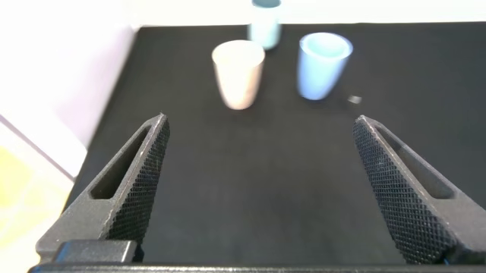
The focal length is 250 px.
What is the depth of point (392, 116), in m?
0.44
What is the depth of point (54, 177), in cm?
37.1
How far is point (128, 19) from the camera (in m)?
0.62
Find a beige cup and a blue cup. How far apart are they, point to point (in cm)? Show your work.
Beige cup: pixel (238, 55), depth: about 43.3 cm
Blue cup: pixel (326, 48), depth: about 44.0 cm
Difference in the image plane: about 16.0 cm
Depth difference = 44.0 - 43.3 = 0.7 cm
Distance = sqrt(difference in the image plane^2 + depth difference^2) = sqrt(16.0^2 + 0.7^2) = 16.0 cm
